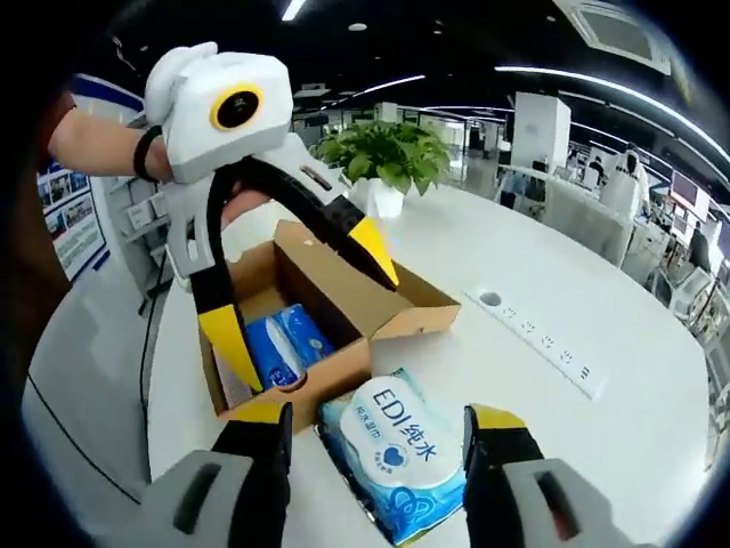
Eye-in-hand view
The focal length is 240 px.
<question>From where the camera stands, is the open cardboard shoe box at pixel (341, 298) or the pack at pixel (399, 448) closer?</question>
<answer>the pack</answer>
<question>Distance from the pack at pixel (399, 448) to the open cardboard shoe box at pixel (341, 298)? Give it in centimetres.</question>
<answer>17.6 cm</answer>
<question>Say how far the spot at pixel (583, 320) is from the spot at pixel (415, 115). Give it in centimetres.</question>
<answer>689.9 cm</answer>
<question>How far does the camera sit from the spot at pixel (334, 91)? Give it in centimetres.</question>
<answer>447.0 cm</answer>
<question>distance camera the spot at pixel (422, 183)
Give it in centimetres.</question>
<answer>62.4 cm</answer>
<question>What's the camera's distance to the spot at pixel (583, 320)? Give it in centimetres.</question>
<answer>33.2 cm</answer>
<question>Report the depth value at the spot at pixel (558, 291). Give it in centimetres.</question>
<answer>40.5 cm</answer>
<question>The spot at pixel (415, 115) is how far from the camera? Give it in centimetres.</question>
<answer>516.1 cm</answer>
